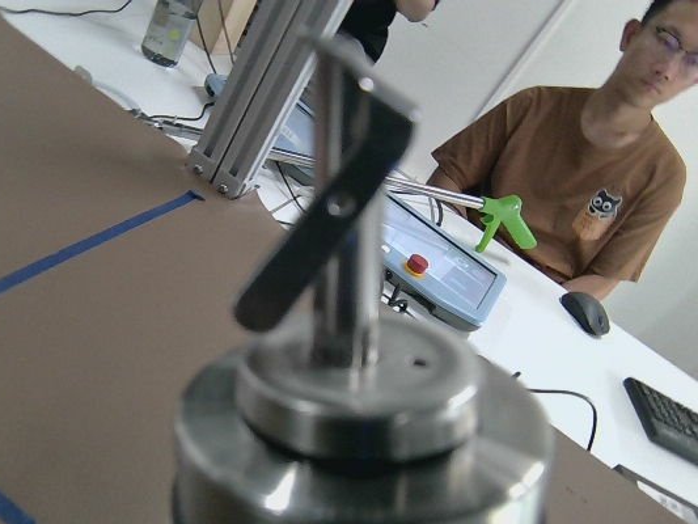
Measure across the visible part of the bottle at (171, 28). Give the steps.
Physical size ≈ 6.5 cm
Edges: (151, 21), (188, 35)
Apparent size = sqrt((188 - 151)^2 + (35 - 21)^2) = 40 px
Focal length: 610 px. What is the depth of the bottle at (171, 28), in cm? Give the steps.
Distance = focal length * physical size / apparent size = 610 * 6.5 / 40 = 99.1 cm
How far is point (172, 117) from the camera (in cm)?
92.9
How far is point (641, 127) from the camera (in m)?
1.351
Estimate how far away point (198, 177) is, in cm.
60.4
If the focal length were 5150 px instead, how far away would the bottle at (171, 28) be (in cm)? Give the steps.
Distance = focal length * physical size / apparent size = 5150 * 6.5 / 40 = 836.9 cm
